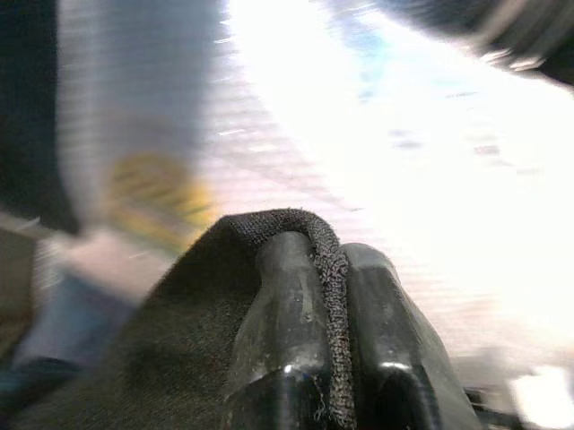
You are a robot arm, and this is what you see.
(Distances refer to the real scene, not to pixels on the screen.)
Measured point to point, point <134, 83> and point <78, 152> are 7.0 centimeters apart.
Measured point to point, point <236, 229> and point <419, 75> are 16.2 centimeters apart.
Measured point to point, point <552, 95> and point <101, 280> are 36.3 centimeters apart.
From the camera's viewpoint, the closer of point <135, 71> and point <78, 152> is point <135, 71>.
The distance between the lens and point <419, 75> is 20.2 centimeters.
